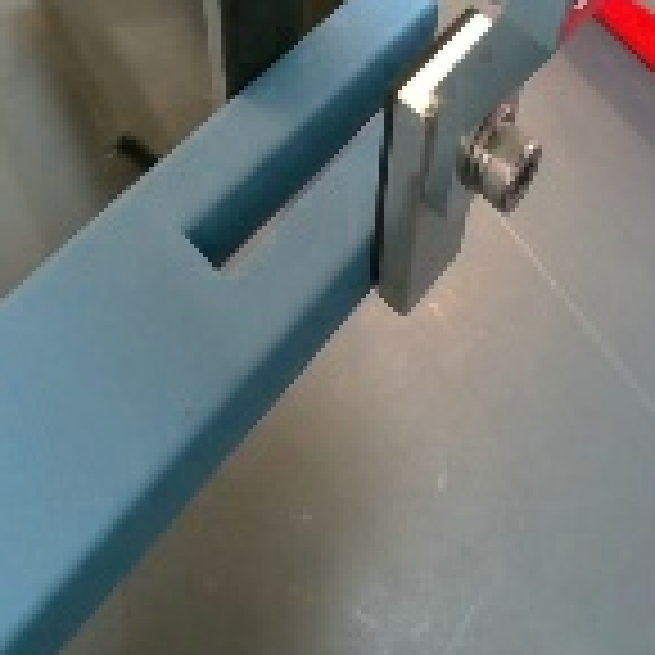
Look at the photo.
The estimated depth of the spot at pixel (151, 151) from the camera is 0.242 meters.
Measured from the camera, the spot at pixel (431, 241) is 0.135 meters away.
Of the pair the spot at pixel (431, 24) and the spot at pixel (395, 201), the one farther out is the spot at pixel (431, 24).
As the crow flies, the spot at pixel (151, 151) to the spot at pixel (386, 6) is 0.103 meters.
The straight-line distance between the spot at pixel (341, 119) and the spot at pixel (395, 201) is 0.040 meters.
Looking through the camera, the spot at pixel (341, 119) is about 0.163 meters away.
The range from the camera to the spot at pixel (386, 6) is 0.173 meters.
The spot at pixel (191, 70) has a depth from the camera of 0.293 meters.
